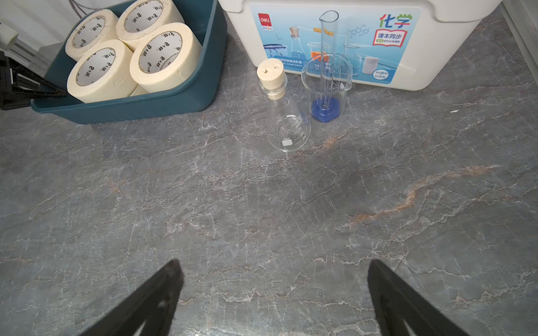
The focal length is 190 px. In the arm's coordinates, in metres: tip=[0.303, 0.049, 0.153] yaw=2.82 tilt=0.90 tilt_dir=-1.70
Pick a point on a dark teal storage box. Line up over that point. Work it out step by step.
Dark teal storage box: at (189, 97)
Spot straight below the gripper: (302, 261)
Error right in the image ≈ -0.160 m
Error up in the image ≈ 0.218 m
Image right, in the arm's axes = (cos(yaw), sin(yaw)) = (cos(2.82), sin(2.82)) = (-0.949, 0.316)
Image up, in the arm's axes = (-sin(yaw), cos(yaw)) = (-0.316, -0.949)
Move = error right * image right + error up * image up = -0.160 * (-0.949, 0.316) + 0.218 * (-0.316, -0.949) = (0.083, -0.257) m
New position = tip + move = (0.303, 0.049) + (0.083, -0.257) = (0.386, -0.208) m
Length of the move = sqrt(0.083^2 + (-0.257)^2) = 0.270 m
Lined up before the move (within 0.02 m)? 0.270 >= 0.02, so no
